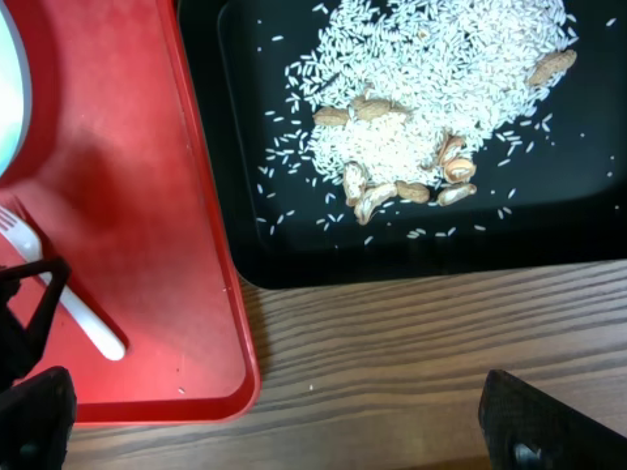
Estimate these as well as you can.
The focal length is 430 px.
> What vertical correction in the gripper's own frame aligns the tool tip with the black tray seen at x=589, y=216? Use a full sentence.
For the arm to point straight at the black tray seen at x=589, y=216, its up/down shift in gripper coordinates is 2.7 centimeters down.
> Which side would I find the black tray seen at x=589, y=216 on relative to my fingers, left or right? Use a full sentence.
Relative to the end effector, the black tray seen at x=589, y=216 falls on the right.
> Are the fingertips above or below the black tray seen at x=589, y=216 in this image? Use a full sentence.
The fingertips appear below the black tray seen at x=589, y=216 in the image.
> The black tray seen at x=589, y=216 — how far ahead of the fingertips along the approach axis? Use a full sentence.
Measured along the approach axis, the fingertips are short of the black tray seen at x=589, y=216 by 17.1 centimeters.
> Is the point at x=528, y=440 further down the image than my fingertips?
Yes.
